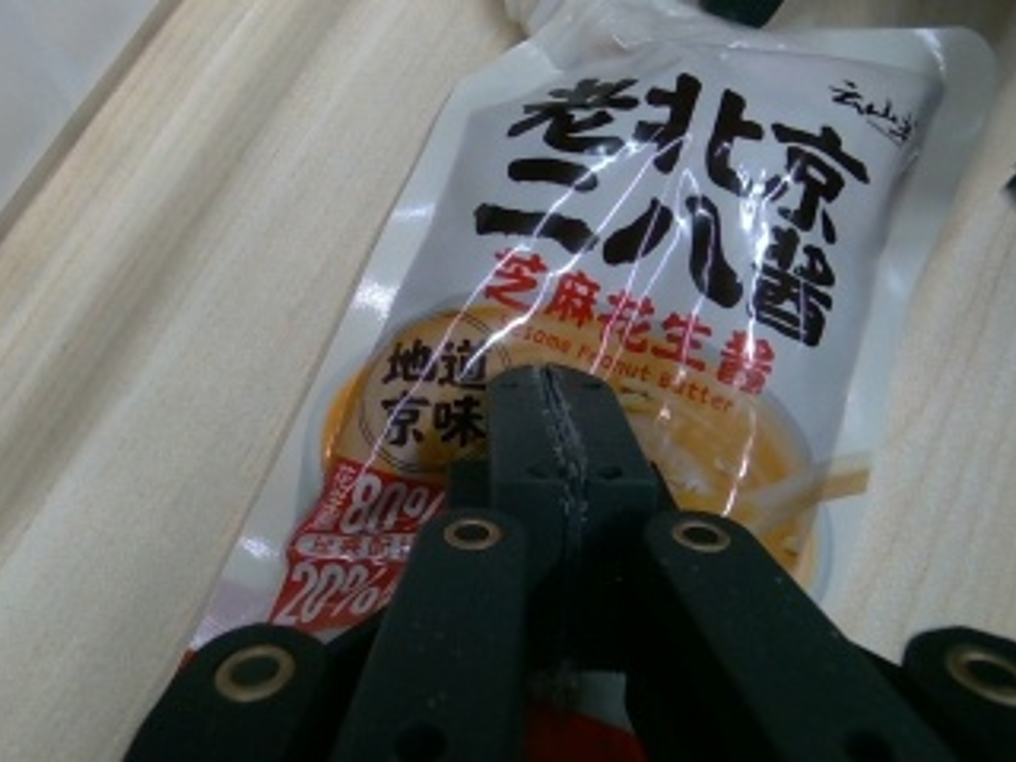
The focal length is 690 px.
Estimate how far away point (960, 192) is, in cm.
13.7
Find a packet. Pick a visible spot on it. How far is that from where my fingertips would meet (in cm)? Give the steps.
Where the fingertips would meet: at (541, 427), depth ≈ 11.4 cm
Packet: at (661, 227), depth ≈ 10.5 cm
Forward = object depth - fingertip depth = 10.5 - 11.4 = -0.9 cm
Right of the fingertips ≈ 1.8 cm
Down from the fingertips ≈ -3.1 cm
Straight-line distance = sqrt(forward^2 + right^2 + down^2) = sqrt((-0.9)^2 + 1.8^2 + (-3.1)^2) = 3.7 cm
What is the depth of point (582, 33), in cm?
13.0
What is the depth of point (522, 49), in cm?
13.3
